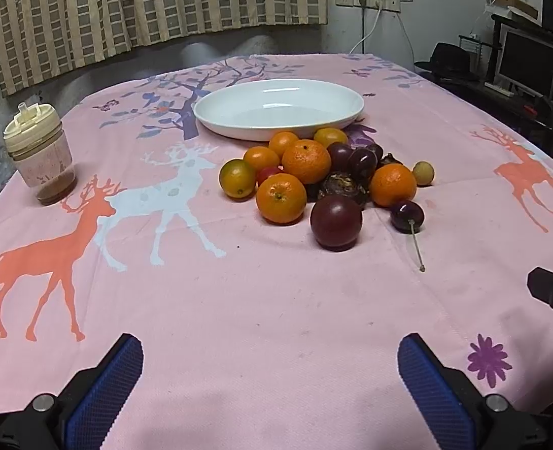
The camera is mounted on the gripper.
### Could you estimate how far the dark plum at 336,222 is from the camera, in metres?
The camera is 0.231 metres from the dark plum at 336,222.

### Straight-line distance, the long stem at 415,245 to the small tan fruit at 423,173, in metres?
They're about 0.108 metres apart.

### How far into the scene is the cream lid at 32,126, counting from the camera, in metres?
Estimated at 0.272 metres.

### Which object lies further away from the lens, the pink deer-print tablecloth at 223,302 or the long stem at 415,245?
The farther one is the long stem.

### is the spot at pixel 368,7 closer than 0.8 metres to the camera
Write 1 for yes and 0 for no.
0

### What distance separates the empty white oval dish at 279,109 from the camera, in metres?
Its depth is about 0.486 metres.

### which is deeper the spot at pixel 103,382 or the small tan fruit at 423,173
The small tan fruit at 423,173 is farther.

